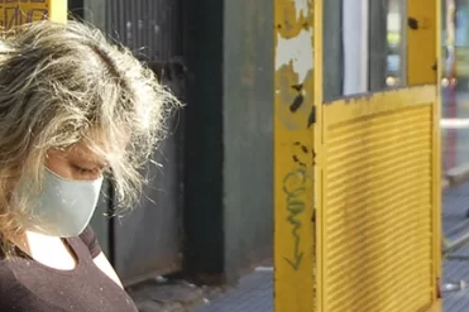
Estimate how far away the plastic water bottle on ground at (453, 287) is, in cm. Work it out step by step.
Edges: (440, 288), (466, 285)
Physical size ~ 17.9 cm
Size in the image = sqrt((466 - 440)**2 + (288 - 285)**2) = 26 px
Focal length ~ 1630 px
Distance = focal length * physical size / size in the image = 1630 * 17.9 / 26 = 1122.2 cm
